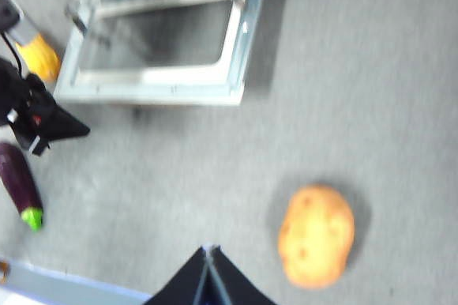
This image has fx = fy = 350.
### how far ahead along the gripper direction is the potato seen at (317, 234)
Approximately 0.161 meters.

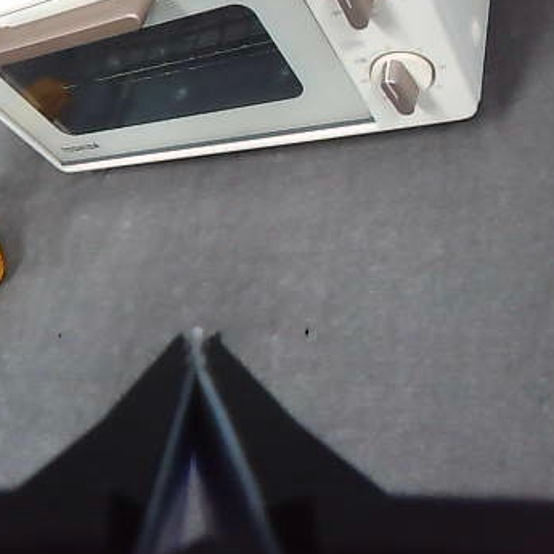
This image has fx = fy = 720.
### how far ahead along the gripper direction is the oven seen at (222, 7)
Approximately 0.324 meters.

